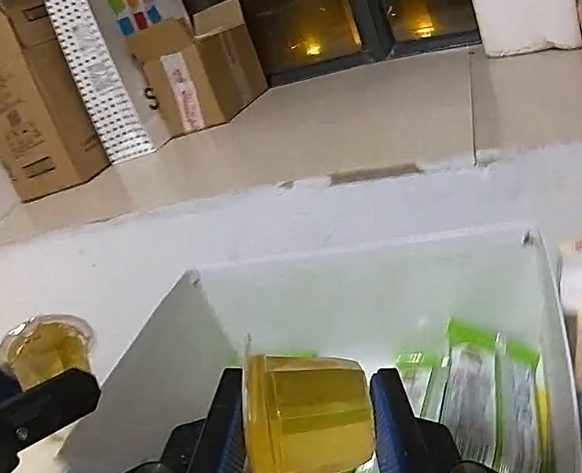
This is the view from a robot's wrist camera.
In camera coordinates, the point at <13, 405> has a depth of 14.5 cm.
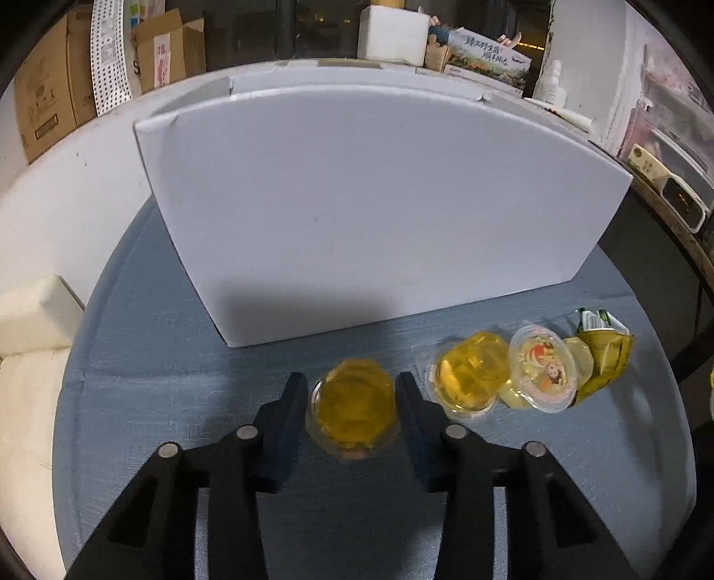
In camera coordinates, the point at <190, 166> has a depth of 6.0 cm.
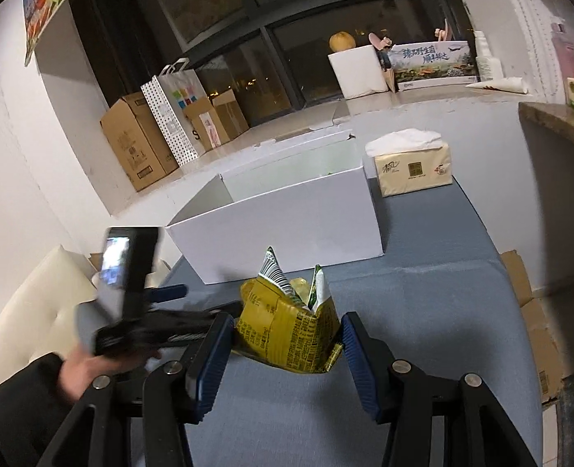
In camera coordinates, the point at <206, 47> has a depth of 88.1 cm.
